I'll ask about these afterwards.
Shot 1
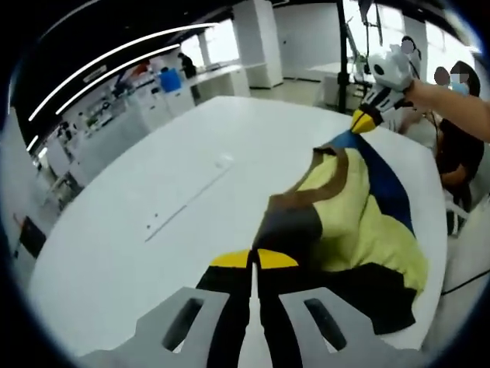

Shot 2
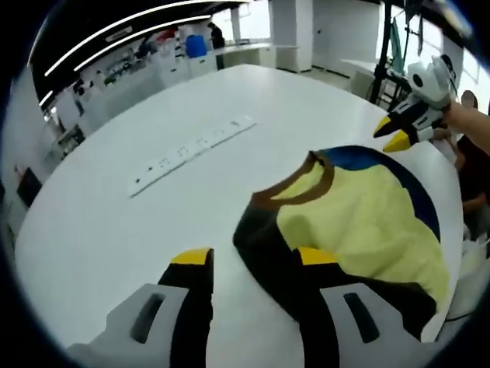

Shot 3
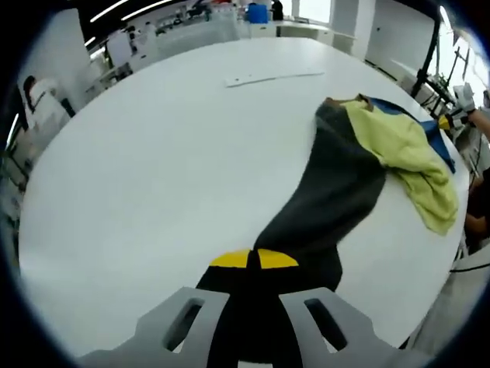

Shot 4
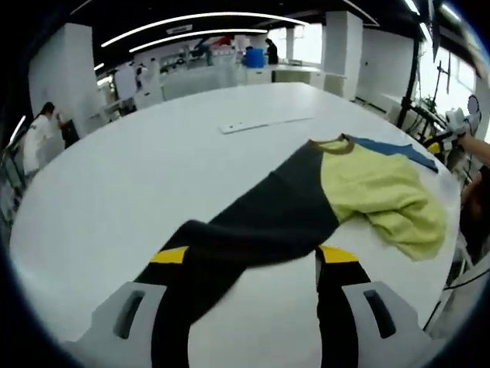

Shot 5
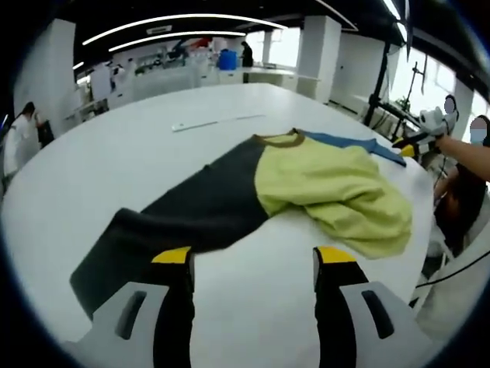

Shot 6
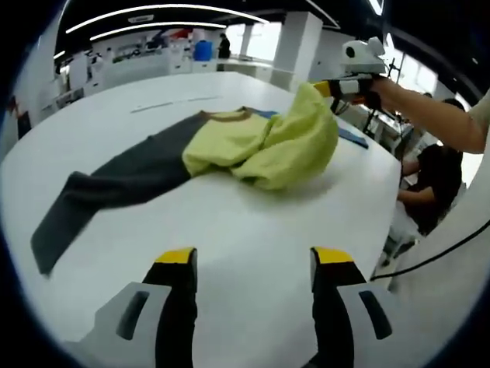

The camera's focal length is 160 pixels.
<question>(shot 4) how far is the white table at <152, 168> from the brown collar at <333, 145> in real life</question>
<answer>Around 0.41 m.</answer>
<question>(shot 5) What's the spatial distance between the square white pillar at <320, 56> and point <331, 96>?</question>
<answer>1.46 m or so.</answer>
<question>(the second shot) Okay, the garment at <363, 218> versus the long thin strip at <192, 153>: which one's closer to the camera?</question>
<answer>The garment is nearer.</answer>
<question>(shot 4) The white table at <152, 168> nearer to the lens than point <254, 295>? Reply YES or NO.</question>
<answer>NO.</answer>
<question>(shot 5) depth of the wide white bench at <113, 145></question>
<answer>I'd say 0.34 m.</answer>
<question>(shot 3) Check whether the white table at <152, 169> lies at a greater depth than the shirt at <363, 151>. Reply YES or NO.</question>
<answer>YES.</answer>
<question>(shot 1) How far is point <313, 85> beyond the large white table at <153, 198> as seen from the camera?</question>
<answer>About 3.13 m.</answer>
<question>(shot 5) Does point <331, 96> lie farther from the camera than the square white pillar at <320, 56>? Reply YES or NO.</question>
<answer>YES.</answer>
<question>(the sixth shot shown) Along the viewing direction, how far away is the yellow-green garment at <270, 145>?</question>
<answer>The yellow-green garment at <270, 145> sits about 0.21 m away.</answer>
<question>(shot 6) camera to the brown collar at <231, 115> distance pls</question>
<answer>The camera is 0.36 m from the brown collar at <231, 115>.</answer>
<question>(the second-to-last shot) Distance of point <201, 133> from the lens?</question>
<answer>Approximately 0.38 m.</answer>
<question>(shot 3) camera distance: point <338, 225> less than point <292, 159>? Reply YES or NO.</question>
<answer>YES.</answer>
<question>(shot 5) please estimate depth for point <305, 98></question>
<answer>The depth is 0.75 m.</answer>
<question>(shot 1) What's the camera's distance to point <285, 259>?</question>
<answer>That's 0.09 m.</answer>
